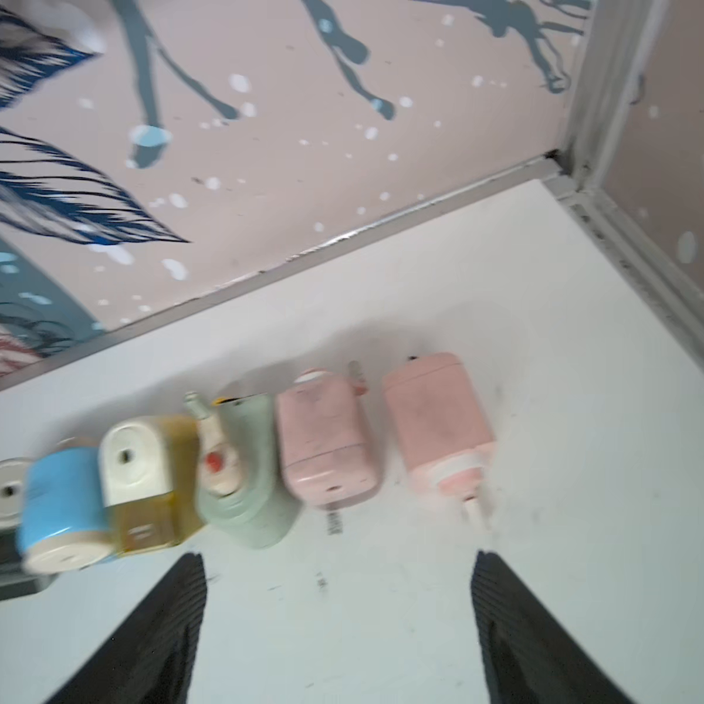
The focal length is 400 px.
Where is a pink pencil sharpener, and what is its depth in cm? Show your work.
Location: (332, 475)
Endpoints: (281, 446), (368, 431)
Size in pixels = √((368 - 281)² + (446 - 431)²) = 88 px
True size ≈ 5.5 cm
Distance = focal length · true size / size in pixels = 400 · 5.5 / 88 = 25.0 cm
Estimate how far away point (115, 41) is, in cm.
28.3
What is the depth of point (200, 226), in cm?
40.8
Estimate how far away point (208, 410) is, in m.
0.27
